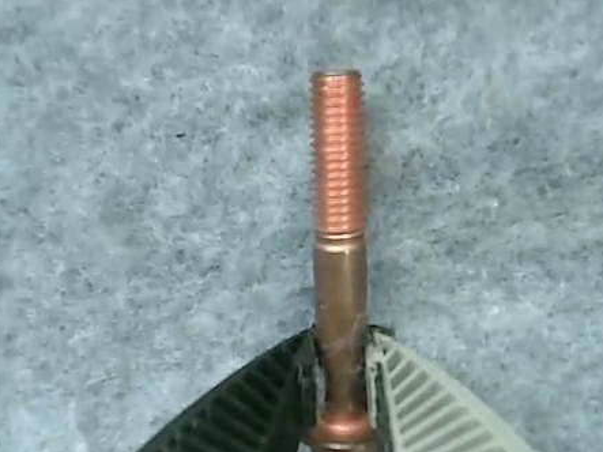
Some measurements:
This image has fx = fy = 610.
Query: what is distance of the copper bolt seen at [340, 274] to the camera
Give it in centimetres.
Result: Somewhere near 11 centimetres.
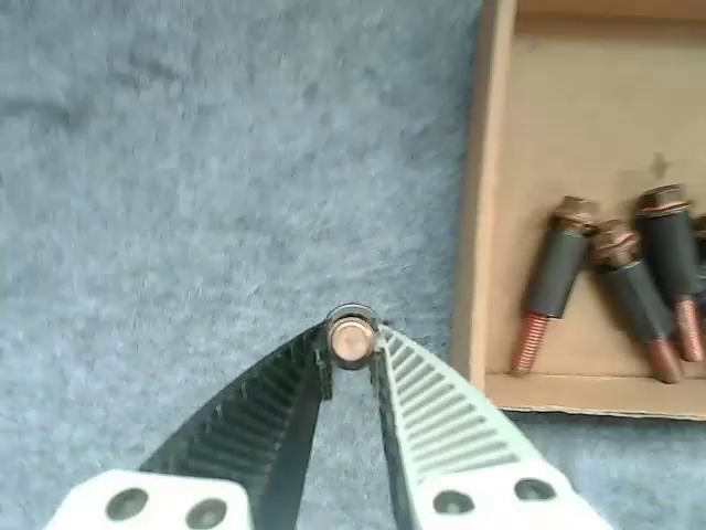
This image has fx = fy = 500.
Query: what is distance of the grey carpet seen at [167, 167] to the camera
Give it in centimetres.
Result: Somewhere near 21 centimetres.
